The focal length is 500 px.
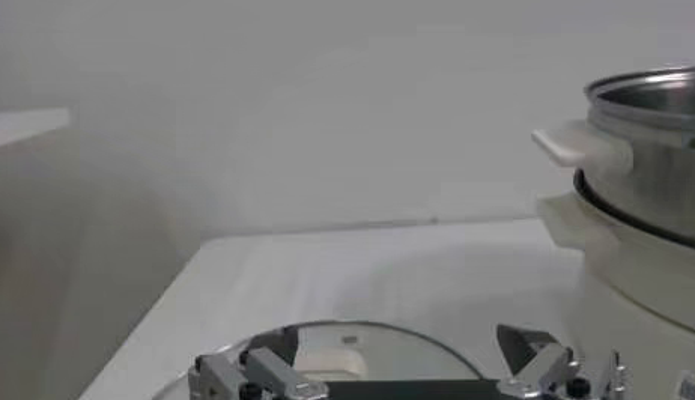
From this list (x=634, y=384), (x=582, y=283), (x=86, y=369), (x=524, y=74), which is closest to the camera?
(x=634, y=384)

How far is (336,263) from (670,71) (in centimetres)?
40.7

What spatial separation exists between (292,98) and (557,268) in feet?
1.31

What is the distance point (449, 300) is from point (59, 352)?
2.234ft

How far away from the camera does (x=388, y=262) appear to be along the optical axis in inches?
23.95

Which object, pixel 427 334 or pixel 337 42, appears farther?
pixel 337 42

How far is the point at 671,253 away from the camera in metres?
0.28

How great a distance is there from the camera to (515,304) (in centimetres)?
49.4

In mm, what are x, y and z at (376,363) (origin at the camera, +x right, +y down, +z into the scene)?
(26, 141, 423)

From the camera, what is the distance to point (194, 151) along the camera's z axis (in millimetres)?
706

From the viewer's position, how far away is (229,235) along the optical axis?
2.440 feet

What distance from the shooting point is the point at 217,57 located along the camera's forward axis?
0.66 metres

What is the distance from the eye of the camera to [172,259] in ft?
2.50

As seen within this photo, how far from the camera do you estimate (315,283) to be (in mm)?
575

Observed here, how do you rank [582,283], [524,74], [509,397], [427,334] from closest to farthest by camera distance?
[509,397] → [582,283] → [427,334] → [524,74]

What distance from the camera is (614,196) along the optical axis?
0.32 m

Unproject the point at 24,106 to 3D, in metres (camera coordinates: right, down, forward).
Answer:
(-0.441, -0.128, 0.699)

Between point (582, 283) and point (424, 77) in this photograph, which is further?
point (424, 77)

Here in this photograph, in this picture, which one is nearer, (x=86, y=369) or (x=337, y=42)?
(x=337, y=42)

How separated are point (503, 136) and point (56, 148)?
0.62 metres

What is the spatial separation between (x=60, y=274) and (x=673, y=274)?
2.671 feet

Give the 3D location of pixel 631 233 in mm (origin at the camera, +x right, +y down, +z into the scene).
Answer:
(180, 21, 303)

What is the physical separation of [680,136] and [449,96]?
16.31 inches
